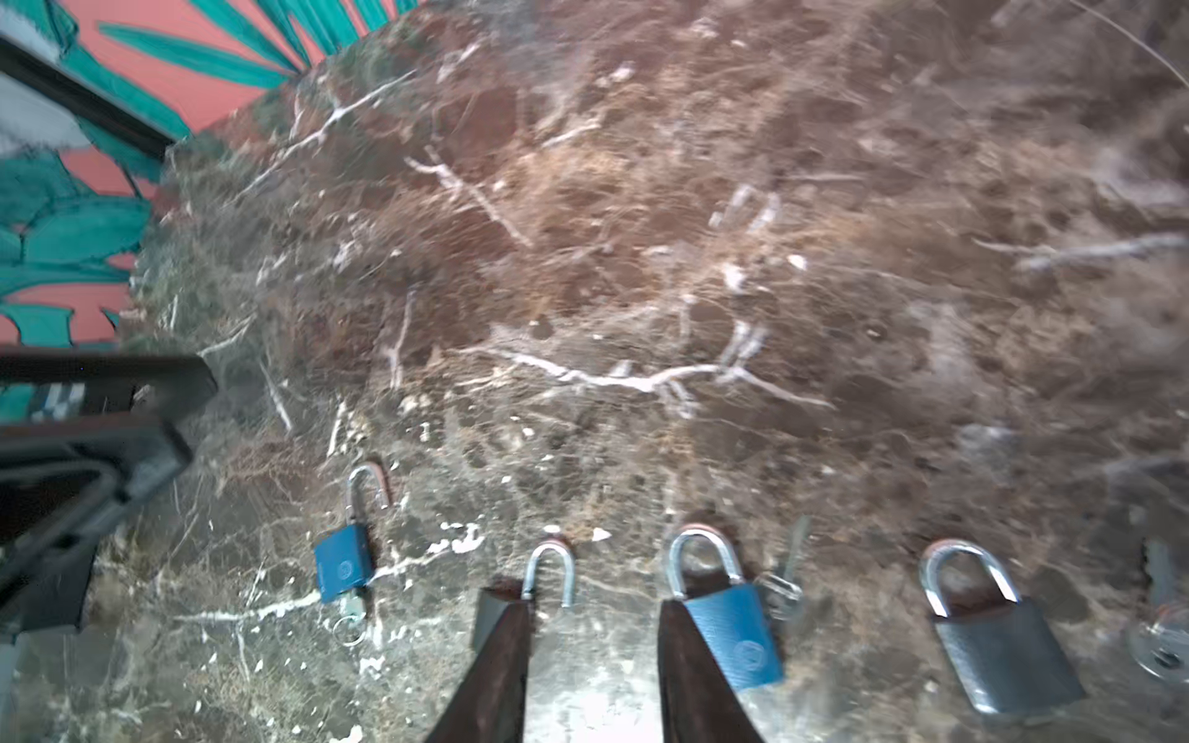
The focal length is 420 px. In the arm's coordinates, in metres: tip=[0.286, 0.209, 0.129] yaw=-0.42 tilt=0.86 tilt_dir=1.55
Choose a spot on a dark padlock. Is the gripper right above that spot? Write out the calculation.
Dark padlock: pixel (1017, 677)
Spot straight below the gripper: (687, 571)
Offset right in the image: about 0.112 m
Offset up in the image: about -0.027 m
Image right, in the arm's axes = (cos(yaw), sin(yaw)) = (cos(-0.42), sin(-0.42)) = (0.913, -0.408)
Image up, in the arm's axes = (-sin(yaw), cos(yaw)) = (0.408, 0.913)
Move = offset right * image right + offset up * image up = 0.112 * (0.913, -0.408) + (-0.027) * (0.408, 0.913) = (0.091, -0.070) m
New position = tip + move = (0.286, 0.209) + (0.091, -0.070) = (0.377, 0.139) m
Length of the move = sqrt(0.091^2 + (-0.070)^2) = 0.115 m
Lined up (within 0.02 m)? 0.115 >= 0.02, so no
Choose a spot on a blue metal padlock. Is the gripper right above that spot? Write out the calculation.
Blue metal padlock: pixel (728, 612)
Spot straight below the gripper: (687, 571)
Offset right in the image: about 0.019 m
Offset up in the image: about -0.013 m
Image right, in the arm's axes = (cos(yaw), sin(yaw)) = (cos(-0.42), sin(-0.42)) = (0.913, -0.408)
Image up, in the arm's axes = (-sin(yaw), cos(yaw)) = (0.408, 0.913)
Move = offset right * image right + offset up * image up = 0.019 * (0.913, -0.408) + (-0.013) * (0.408, 0.913) = (0.012, -0.020) m
New position = tip + move = (0.286, 0.209) + (0.012, -0.020) = (0.298, 0.189) m
Length of the move = sqrt(0.012^2 + (-0.020)^2) = 0.023 m
Lined up (within 0.02 m)? 0.023 >= 0.02, so no
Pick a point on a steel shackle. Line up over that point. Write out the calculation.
Steel shackle: pixel (943, 548)
Spot straight below the gripper: (687, 571)
Offset right in the image: about 0.099 m
Offset up in the image: about 0.011 m
Image right, in the arm's axes = (cos(yaw), sin(yaw)) = (cos(-0.42), sin(-0.42)) = (0.913, -0.408)
Image up, in the arm's axes = (-sin(yaw), cos(yaw)) = (0.408, 0.913)
Move = offset right * image right + offset up * image up = 0.099 * (0.913, -0.408) + 0.011 * (0.408, 0.913) = (0.095, -0.030) m
New position = tip + move = (0.286, 0.209) + (0.095, -0.030) = (0.381, 0.179) m
Length of the move = sqrt(0.095^2 + (-0.030)^2) = 0.100 m
Lined up before moving (within 0.02 m)? 0.100 >= 0.02, so no
